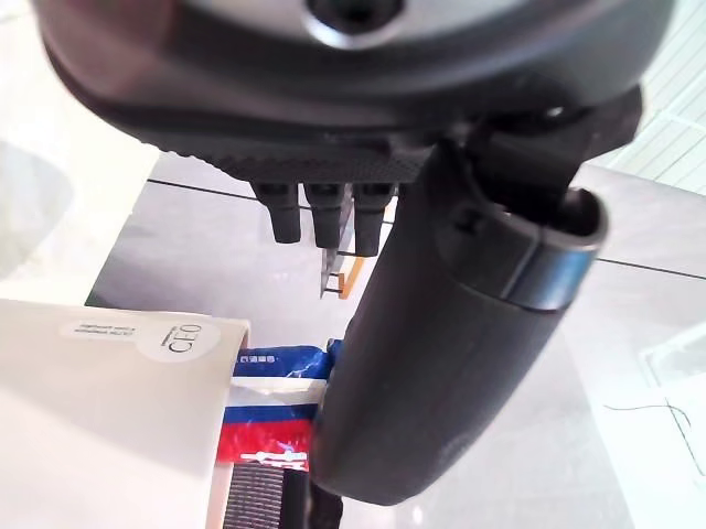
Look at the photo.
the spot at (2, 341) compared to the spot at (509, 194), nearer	the spot at (509, 194)
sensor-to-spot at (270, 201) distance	142 millimetres
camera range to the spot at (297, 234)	165 millimetres
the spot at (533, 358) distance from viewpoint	62 millimetres
